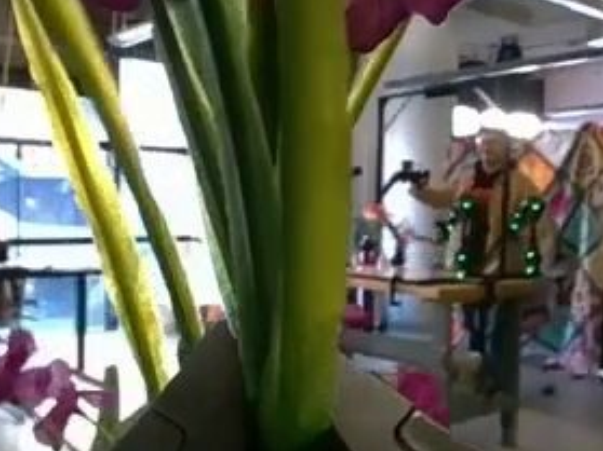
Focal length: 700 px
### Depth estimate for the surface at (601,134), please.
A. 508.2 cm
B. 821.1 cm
A.

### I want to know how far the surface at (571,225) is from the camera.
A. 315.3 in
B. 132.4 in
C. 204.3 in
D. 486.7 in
C.

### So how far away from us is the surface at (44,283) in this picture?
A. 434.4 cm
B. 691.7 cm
A.

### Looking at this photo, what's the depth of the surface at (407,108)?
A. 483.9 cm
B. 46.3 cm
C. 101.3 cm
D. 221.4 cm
A.

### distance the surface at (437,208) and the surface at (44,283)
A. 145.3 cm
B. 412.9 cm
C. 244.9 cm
C.

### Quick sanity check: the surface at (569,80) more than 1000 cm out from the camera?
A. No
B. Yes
A.

